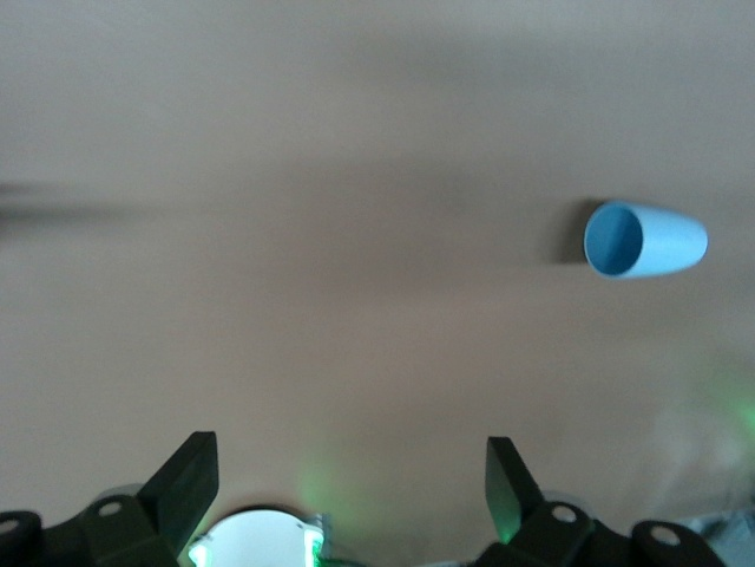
Query: Would you mind estimating how wide the cup at pixel [662, 240] is? A rough figure will do.
Result: roughly 73 mm
Query: Estimate depth: the cup at pixel [662, 240]. A rough figure will do.
Result: roughly 452 mm
